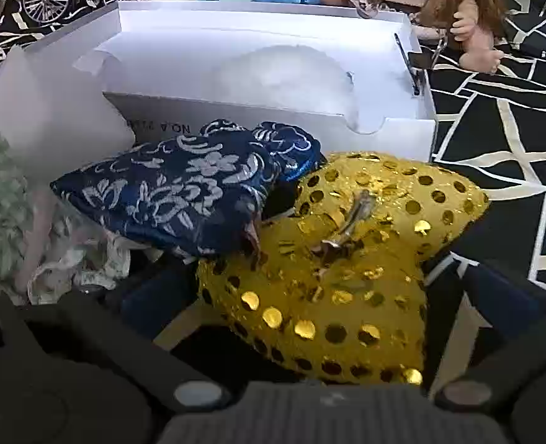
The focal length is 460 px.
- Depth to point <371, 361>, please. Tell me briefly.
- It's 0.123 meters away.
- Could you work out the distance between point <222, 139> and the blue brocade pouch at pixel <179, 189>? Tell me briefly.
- It's about 0.039 meters.
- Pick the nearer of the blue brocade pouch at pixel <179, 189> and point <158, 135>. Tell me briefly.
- The blue brocade pouch at pixel <179, 189> sits closer.
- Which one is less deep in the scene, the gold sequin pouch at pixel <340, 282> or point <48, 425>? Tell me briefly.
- Point <48, 425> sits closer.
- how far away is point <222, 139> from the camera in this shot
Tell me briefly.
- Point <222, 139> sits about 0.169 meters away.
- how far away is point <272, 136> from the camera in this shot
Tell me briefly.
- 0.183 meters from the camera.
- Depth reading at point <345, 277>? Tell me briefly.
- Looks like 0.140 meters.
